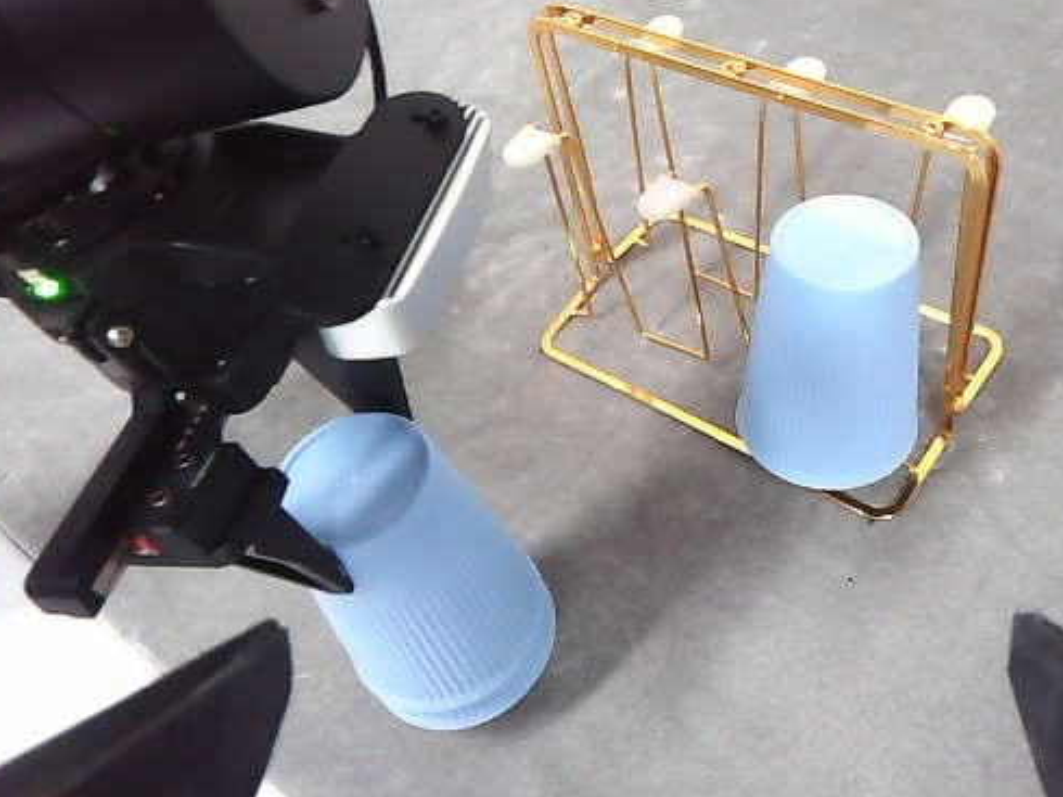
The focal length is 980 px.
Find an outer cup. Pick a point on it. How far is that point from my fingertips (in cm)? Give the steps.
Where the fingertips would meet: at (656, 649), depth ≈ 12.3 cm
Outer cup: at (831, 383), depth ≈ 37.9 cm
Forward = object depth - fingertip depth = 37.9 - 12.3 = 25.6 cm
Right of the fingertips ≈ 7.0 cm
Down from the fingertips ≈ -4.2 cm
Total distance = √(forward² + right² + down²) = √(25.6² + 7.0² + (-4.2)²) = 26.9 cm
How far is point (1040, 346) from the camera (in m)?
0.51
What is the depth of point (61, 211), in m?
0.21
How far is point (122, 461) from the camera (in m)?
0.26
